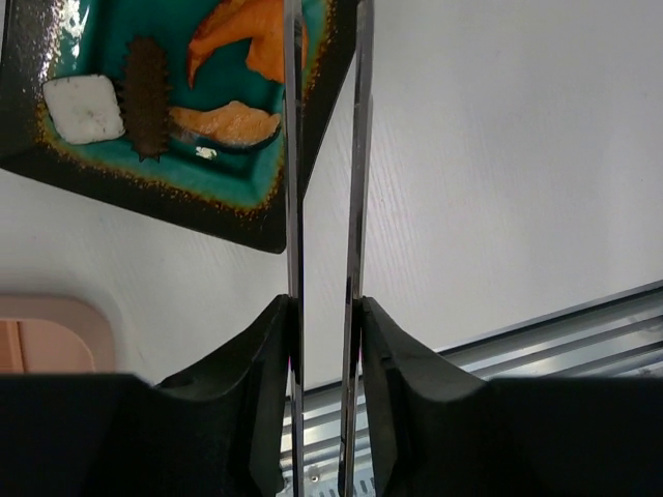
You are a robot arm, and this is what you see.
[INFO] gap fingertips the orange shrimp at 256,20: 7.5 in
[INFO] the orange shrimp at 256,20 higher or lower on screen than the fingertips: higher
